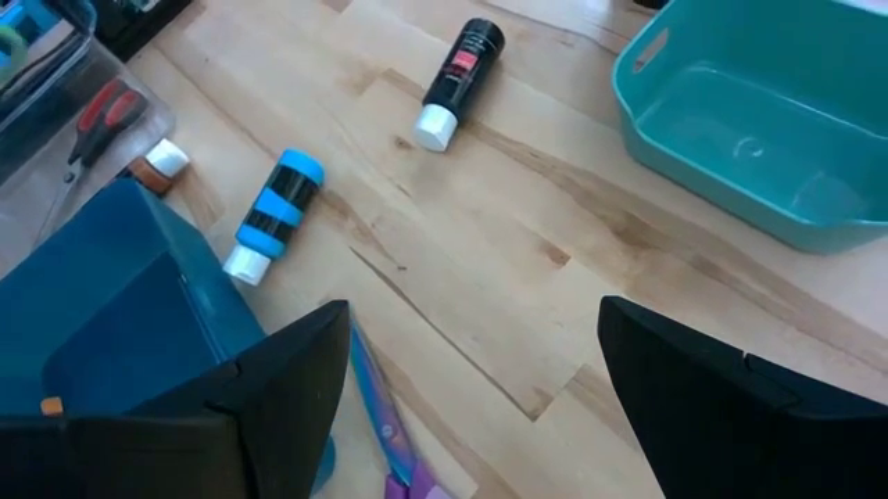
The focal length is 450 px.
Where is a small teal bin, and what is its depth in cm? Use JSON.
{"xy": [754, 103], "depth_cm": 27.3}
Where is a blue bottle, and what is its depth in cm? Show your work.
Position in the image: (294, 182)
Opposite edges: (239, 279), (307, 157)
Size in the image = √((307 − 239)² + (279 − 157)²) = 140 px
Real size ≈ 9.9 cm
Distance from the camera = focal length × real size ÷ size in the image = 450 × 9.9 ÷ 140 = 31.8 cm
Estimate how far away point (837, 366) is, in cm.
21.4
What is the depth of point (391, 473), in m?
0.249
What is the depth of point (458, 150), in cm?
32.6
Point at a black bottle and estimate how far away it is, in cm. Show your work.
Position in the image: (479, 43)
Opposite edges: (439, 74), (476, 95)
Size in the image = √((476 − 439)² + (95 − 74)²) = 43 px
Real size ≈ 3.0 cm
Distance from the camera = focal length × real size ÷ size in the image = 450 × 3.0 ÷ 43 = 31.4 cm
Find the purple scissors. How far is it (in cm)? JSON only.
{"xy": [393, 437], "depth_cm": 25.2}
